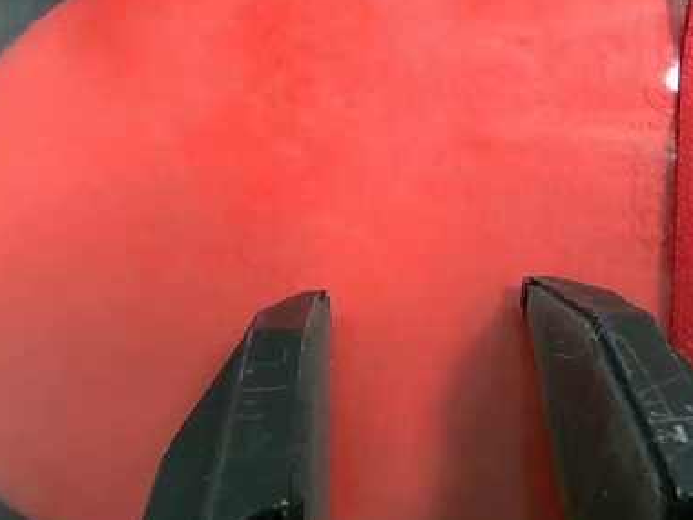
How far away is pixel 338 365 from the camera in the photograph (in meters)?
0.10

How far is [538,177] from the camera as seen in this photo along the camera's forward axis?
0.378ft

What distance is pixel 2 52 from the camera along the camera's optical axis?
0.413 ft

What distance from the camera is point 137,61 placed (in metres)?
0.13

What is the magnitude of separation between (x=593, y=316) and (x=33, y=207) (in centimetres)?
8.5

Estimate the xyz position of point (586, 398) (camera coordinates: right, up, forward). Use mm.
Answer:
(25, -15, 76)

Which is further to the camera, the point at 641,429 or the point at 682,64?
the point at 682,64

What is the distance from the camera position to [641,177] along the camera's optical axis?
11.4 centimetres

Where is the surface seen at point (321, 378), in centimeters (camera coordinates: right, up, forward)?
(-0.3, -1.4, 8.8)

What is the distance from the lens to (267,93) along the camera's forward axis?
0.406 ft

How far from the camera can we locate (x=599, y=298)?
85 mm

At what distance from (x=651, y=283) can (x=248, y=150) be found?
0.07m

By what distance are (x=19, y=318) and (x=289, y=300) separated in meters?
0.04

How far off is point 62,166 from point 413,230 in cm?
5.7

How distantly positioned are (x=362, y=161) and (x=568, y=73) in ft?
0.13

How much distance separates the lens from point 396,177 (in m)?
0.12

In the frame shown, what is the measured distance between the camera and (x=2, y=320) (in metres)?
0.11

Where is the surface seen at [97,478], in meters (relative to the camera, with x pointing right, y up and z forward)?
(-0.033, -0.029, 0.096)

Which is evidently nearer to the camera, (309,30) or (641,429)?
(641,429)
